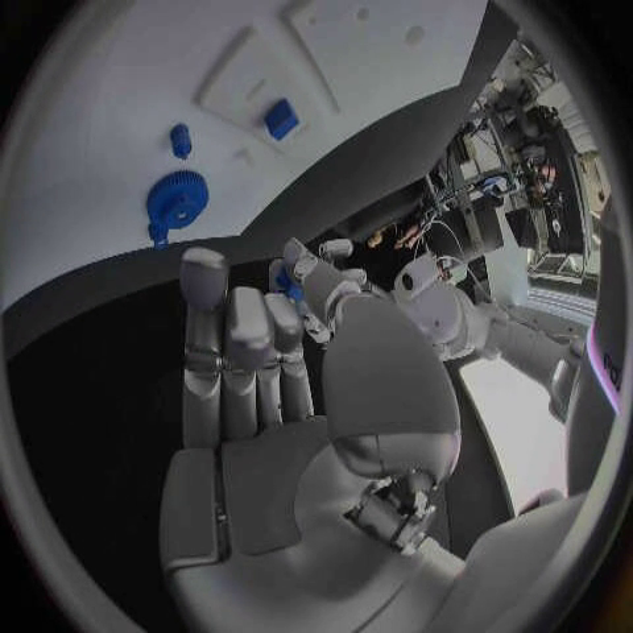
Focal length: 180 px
How far from point x=343, y=119 is point x=185, y=173? Use cm. -> around 16.2 centimetres
Point x=223, y=137 is less than 30 centimetres from camera, true? -> yes
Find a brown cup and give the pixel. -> no brown cup visible
Is a blue block visible? -> yes
